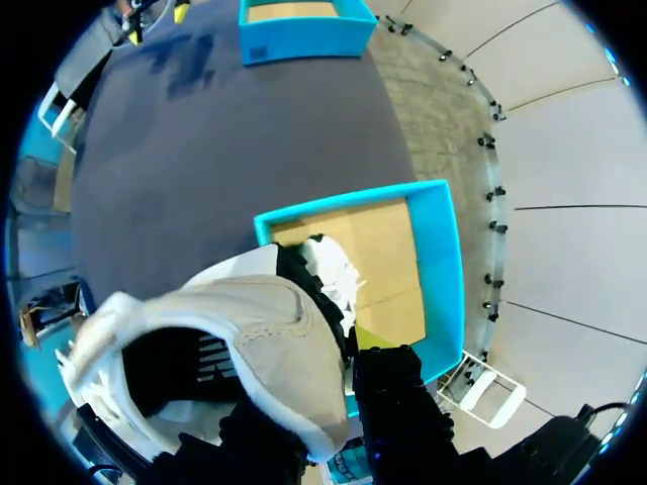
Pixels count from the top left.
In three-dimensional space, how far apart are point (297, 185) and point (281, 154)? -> 73 millimetres
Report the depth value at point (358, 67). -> 398 millimetres
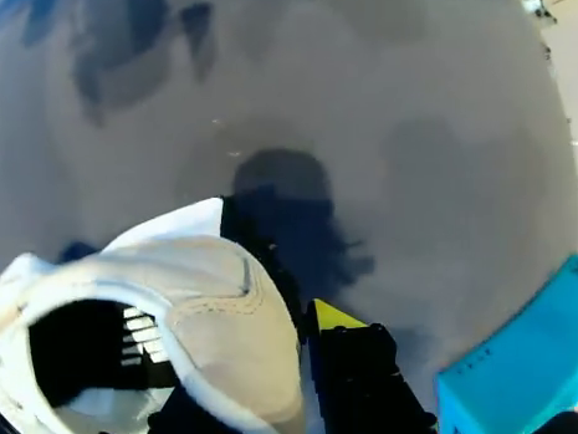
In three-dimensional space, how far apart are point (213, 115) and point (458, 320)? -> 291 millimetres
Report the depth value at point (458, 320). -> 213 millimetres
